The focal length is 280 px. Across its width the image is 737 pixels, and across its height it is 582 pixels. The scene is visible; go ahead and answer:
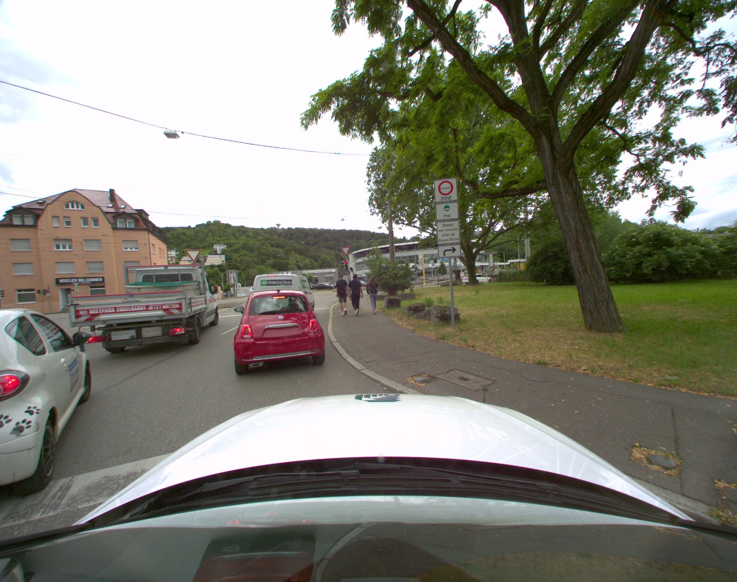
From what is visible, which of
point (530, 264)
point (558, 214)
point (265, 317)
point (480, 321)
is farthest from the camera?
point (530, 264)

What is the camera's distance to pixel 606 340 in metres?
5.05

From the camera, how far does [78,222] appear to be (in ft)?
128

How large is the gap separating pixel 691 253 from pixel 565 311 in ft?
48.2

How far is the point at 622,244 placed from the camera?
1969 centimetres

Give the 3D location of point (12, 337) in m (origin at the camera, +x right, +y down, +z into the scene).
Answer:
(-2.82, 0.37, 2.15)

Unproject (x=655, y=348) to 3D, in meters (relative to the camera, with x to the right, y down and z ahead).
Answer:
(4.48, 0.93, 4.38)

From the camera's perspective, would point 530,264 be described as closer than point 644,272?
No

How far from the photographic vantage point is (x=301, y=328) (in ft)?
16.6

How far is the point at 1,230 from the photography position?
35.9m

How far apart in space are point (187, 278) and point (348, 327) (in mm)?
5474

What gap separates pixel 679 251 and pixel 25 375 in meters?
24.8

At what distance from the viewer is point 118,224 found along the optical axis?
137ft

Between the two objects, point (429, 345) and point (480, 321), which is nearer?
point (429, 345)

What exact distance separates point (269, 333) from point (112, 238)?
52.3 m

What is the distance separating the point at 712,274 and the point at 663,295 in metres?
14.5

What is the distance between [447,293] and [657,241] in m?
12.8

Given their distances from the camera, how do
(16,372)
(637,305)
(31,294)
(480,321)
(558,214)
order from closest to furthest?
(16,372) → (558,214) → (480,321) → (637,305) → (31,294)

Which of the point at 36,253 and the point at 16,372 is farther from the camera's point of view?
the point at 36,253

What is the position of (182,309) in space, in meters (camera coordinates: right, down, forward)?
(-4.67, 0.48, 6.72)

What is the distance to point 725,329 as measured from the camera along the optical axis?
5.18m

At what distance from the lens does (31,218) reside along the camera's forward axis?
3739 centimetres

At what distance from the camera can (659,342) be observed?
15.5ft
